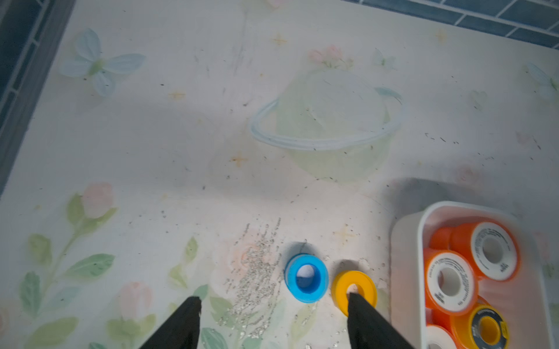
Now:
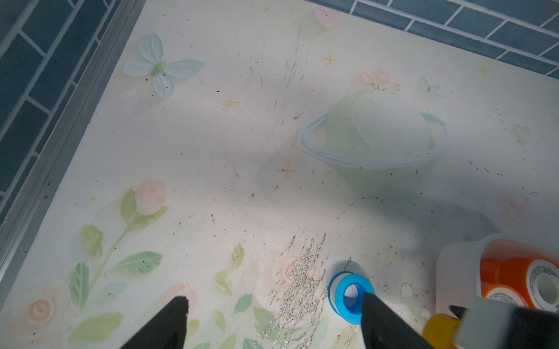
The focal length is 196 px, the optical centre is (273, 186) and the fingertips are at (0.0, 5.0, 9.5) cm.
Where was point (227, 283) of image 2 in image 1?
[182, 277]
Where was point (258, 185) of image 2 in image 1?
[209, 177]
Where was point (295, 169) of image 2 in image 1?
[247, 157]
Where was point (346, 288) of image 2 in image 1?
[299, 269]
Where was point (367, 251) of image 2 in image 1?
[323, 231]
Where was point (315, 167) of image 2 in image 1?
[267, 153]
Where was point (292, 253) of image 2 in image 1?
[247, 241]
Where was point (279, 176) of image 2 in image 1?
[230, 165]
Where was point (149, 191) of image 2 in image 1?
[96, 194]
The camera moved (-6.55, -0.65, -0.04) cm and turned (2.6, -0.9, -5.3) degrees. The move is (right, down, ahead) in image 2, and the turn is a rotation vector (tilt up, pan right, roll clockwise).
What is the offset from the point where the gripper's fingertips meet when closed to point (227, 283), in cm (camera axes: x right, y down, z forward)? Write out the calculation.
Match in image 1: (182, 277)
Lens distortion: small
With the camera's turn undone = (182, 277) rotated by (-2.6, 0.9, 5.3) degrees = (175, 278)
Shift in x = 175 − 227 = -52 px
Pixels from centre = 175 − 273 = -98 px
Depth = (focal length × move right − pixels from centre × move ahead) / shift = (196 × (-6.55) − (-98) × (-0.04)) / (-52) = (-1283.8 − 3.92) / (-52) = -1287.72 / (-52) = 24.8 cm
Right of the camera ≈ -5.7 cm
Down from the camera ≈ 11.5 cm
Offset = (right, down, depth) − fingertips = (-5.7, 11.5, 24.8) − (0.0, 5.0, 9.5) = (-5.7, 6.5, 15.3) cm
Between the fingers? no
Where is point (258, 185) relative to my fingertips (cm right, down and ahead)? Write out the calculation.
Match in image 1: (209, 177)
Lens distortion: small
With the camera's turn undone = (209, 177) rotated by (-2.6, 0.9, 5.3) degrees = (213, 180)
Shift in x = 213 − 258 = -45 px
Pixels from centre = 213 − 273 = -60 px
Depth = (focal length × move right − pixels from centre × move ahead) / shift = (196 × (-6.55) − (-60) × (-0.04)) / (-45) = (-1283.8 − 2.4) / (-45) = -1286.2 / (-45) = 28.6 cm
Right of the camera = (x − centre x) × depth / focal length = (258 − 273) × 28.6 / 196 = -2.2 cm
Down from the camera = (y − centre y) × depth / focal length = (185 − 186) × 28.6 / 196 = -0.1 cm
Offset = (right, down, depth) − fingertips = (-2.2, -0.1, 28.6) − (0.0, 5.0, 9.5) = (-2.2, -5.1, 19.1) cm
Between the fingers? no
